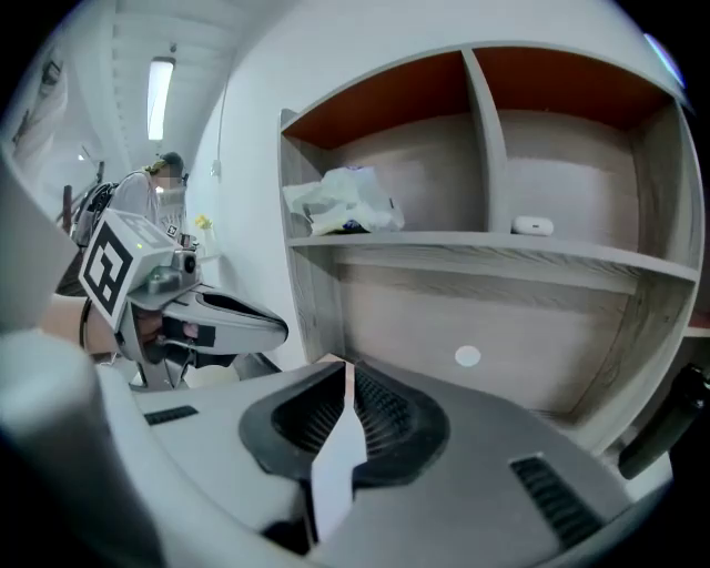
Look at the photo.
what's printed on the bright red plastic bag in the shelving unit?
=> the bag is mostly white, not bright red
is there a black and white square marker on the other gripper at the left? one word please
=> yes
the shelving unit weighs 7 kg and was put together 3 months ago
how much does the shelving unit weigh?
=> 7 kg
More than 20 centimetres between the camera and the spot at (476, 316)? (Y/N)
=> Y.
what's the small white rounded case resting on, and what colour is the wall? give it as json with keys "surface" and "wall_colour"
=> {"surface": "wooden shelf", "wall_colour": "white"}
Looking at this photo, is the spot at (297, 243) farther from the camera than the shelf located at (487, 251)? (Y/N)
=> Y.
